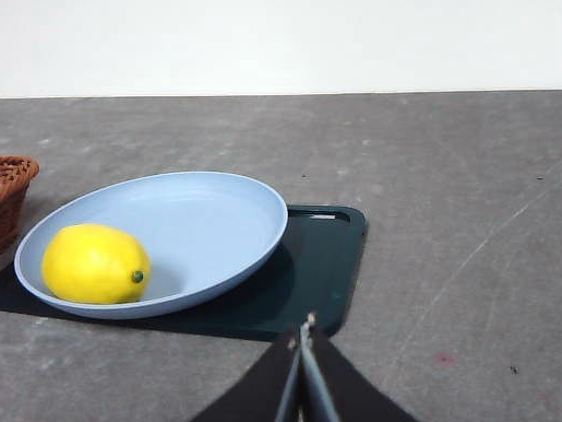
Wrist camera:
### Of the two, the lemon at <94, 265> and the plate at <216, 215>, which is closest to the camera?
lemon

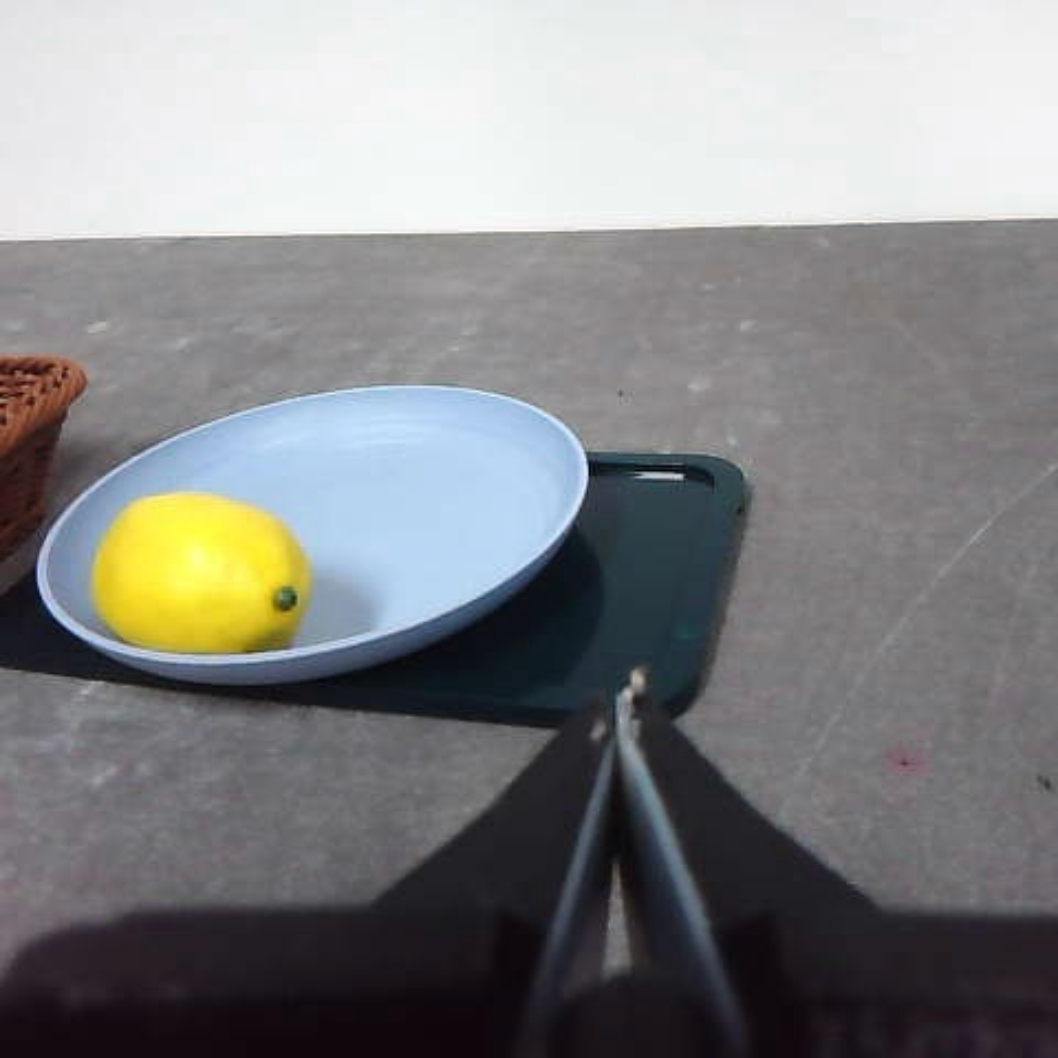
### Of the two, the black tray at <631, 583> and the lemon at <199, 574>, which is closest to the camera?
lemon

